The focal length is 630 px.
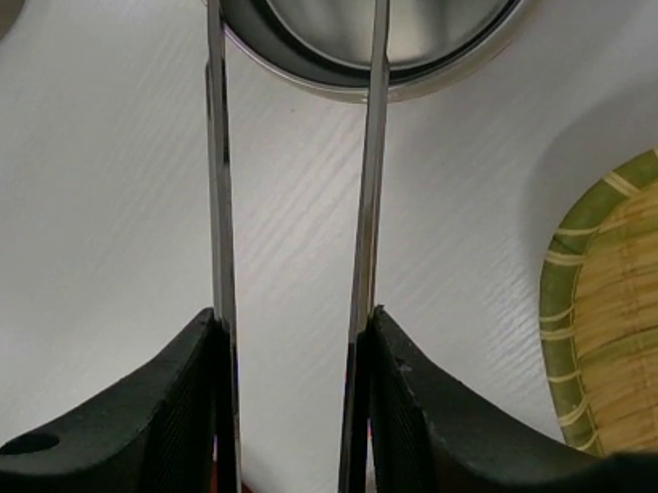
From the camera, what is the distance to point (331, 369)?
0.27 m

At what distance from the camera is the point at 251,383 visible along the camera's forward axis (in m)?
0.29

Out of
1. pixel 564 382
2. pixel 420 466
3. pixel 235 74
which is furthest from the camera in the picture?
pixel 235 74

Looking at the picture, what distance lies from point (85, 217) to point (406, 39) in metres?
0.16

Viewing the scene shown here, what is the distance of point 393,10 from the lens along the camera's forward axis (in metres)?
0.22

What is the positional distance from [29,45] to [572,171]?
0.745 feet

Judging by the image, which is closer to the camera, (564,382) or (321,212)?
(564,382)

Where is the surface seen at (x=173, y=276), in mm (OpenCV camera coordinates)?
(-70, 14, 279)

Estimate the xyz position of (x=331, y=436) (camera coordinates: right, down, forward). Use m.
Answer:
(0.001, 0.086, 0.285)

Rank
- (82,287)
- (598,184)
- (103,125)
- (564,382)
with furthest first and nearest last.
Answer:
1. (82,287)
2. (103,125)
3. (564,382)
4. (598,184)

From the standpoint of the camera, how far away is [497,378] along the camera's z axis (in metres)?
0.26

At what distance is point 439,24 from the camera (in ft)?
0.70

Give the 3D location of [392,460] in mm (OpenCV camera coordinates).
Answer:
(10, 35, 102)

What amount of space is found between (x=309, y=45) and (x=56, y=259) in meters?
0.16

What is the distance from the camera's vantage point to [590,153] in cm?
22.2

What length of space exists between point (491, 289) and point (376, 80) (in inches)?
3.62

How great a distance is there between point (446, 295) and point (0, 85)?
0.704 ft

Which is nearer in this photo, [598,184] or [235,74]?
[598,184]

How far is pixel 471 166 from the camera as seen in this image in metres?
0.23

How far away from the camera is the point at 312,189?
25.1cm

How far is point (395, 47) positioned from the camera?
219 mm

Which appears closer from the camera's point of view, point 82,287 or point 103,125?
point 103,125

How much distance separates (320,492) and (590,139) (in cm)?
19.5
